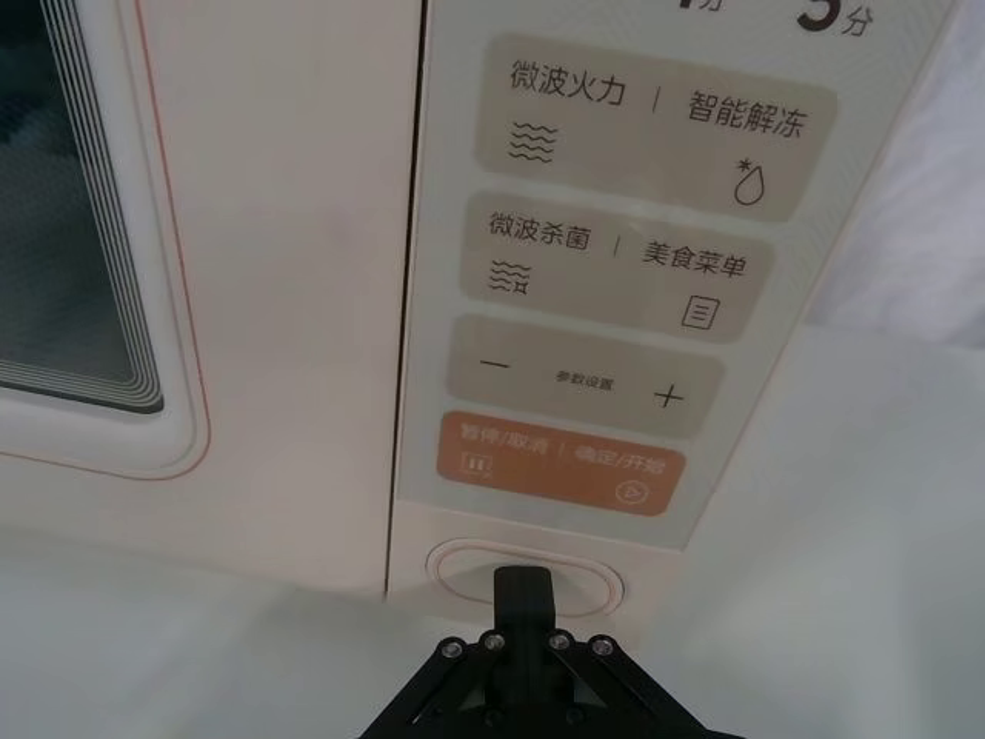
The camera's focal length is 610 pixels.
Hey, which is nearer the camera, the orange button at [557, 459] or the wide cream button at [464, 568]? orange button
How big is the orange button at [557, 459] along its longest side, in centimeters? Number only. 5.8
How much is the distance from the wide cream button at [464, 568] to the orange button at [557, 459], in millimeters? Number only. 51
